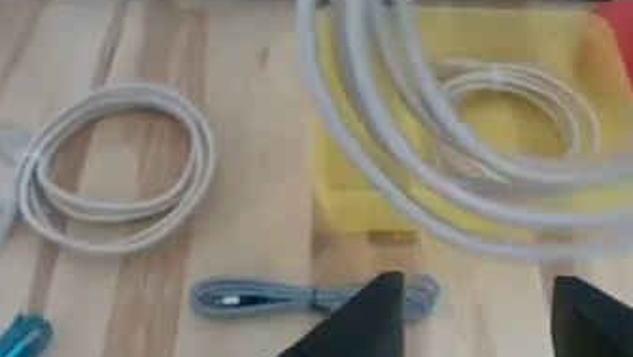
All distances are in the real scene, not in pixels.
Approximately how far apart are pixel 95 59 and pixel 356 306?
1.805 ft

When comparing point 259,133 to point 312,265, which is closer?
point 312,265

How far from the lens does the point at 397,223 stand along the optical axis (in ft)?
1.526

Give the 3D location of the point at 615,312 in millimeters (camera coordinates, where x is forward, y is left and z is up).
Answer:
(82, -43, -19)

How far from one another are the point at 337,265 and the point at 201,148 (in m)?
0.141

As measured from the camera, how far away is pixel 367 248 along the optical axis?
0.469m

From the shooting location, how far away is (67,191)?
0.506 m

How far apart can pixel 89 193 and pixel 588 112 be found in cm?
40.9

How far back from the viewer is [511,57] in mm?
562

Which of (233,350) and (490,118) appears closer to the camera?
(233,350)

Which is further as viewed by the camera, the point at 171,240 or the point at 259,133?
the point at 259,133

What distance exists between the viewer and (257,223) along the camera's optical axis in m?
0.485

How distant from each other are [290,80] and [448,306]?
25.3cm

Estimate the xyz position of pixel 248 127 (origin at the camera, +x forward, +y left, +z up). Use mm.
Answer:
(539, 55, 43)

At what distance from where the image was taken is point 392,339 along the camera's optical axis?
0.274 ft

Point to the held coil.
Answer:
[359,21]

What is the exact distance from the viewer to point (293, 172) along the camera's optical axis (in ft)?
1.675

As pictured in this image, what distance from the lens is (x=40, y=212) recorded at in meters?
0.486
